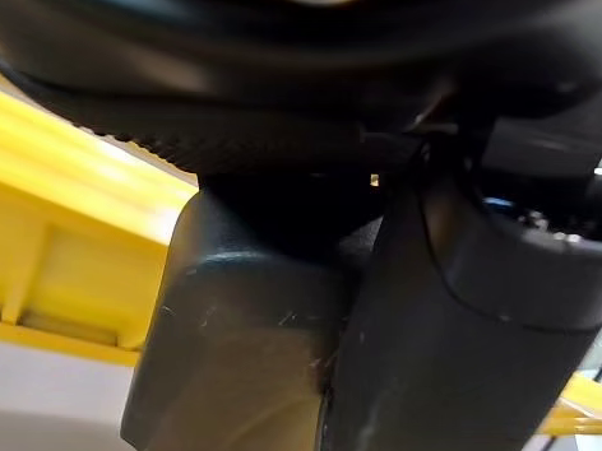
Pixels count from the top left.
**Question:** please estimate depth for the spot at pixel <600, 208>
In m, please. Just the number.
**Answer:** 0.062

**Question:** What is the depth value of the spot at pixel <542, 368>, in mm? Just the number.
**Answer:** 61

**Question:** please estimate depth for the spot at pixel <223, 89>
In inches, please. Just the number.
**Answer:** 2.4

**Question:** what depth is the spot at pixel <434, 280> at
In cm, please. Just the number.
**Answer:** 6.4

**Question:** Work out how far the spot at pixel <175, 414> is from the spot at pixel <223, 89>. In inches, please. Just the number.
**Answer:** 3.2

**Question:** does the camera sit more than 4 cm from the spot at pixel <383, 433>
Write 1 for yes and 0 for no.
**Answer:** 1

